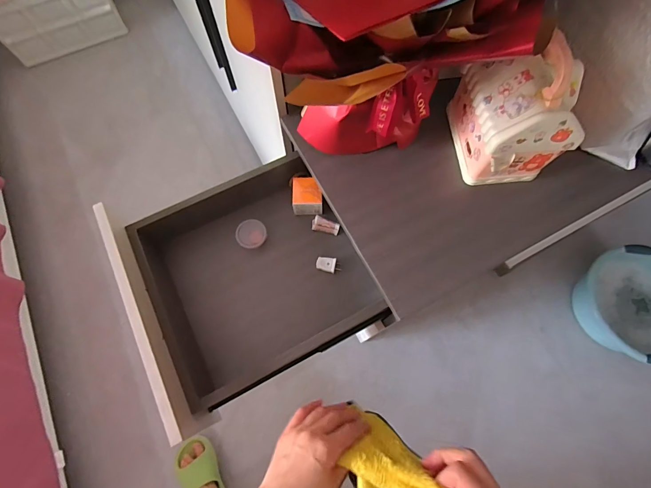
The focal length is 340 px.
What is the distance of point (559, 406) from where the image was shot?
1085 millimetres

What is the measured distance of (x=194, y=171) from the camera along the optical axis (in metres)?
1.39

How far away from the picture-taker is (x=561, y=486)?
3.321 feet

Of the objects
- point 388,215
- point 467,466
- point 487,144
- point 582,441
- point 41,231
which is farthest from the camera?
point 41,231

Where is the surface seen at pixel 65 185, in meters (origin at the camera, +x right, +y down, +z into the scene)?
(-1.076, -0.244, 1.391)

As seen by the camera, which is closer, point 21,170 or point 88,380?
point 88,380

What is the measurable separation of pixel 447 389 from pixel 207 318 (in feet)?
2.79

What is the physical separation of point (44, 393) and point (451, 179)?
4.258 ft

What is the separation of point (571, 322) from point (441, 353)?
0.50 meters

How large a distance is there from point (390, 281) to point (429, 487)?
0.913ft

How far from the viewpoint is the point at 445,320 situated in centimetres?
116.3

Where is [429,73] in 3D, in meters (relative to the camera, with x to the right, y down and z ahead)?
(0.161, -0.264, 0.519)

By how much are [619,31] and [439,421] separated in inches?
42.78

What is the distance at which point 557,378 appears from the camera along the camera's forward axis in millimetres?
1115

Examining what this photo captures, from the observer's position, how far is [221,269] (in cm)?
73.5

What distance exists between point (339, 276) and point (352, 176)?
0.732 ft

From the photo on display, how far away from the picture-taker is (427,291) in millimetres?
528

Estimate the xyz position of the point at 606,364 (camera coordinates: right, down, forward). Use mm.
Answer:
(970, 415, 1159)

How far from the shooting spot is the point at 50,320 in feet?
3.85

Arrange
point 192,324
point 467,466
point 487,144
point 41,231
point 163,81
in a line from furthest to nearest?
point 163,81 → point 41,231 → point 192,324 → point 487,144 → point 467,466

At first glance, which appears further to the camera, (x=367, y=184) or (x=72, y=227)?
(x=72, y=227)

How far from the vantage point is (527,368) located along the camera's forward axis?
1.13 m

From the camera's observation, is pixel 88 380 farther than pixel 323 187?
Yes
